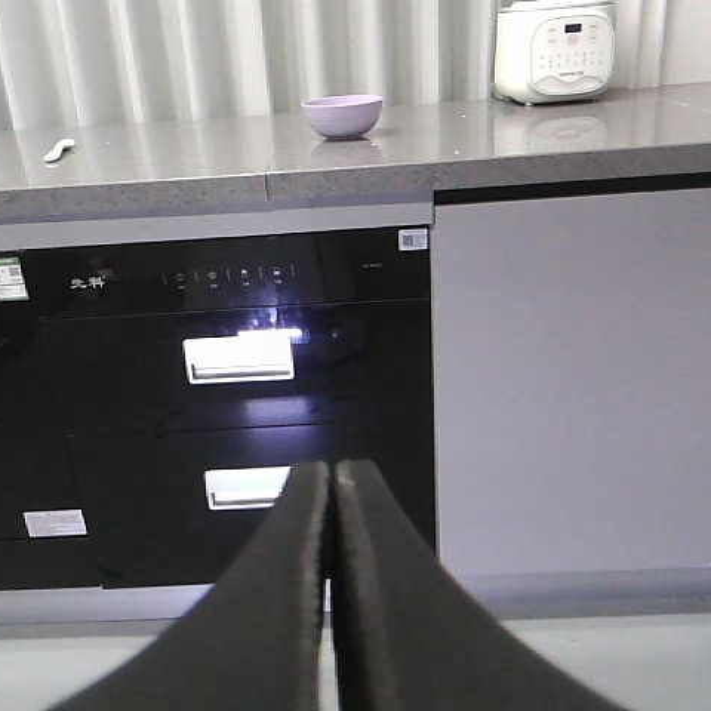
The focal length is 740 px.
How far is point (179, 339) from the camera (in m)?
1.101
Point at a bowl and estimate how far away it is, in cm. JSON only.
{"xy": [336, 117], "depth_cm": 118.9}
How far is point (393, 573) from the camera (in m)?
0.079
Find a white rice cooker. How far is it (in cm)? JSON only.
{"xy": [553, 43], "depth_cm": 134.4}
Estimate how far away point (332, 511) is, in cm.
10.0
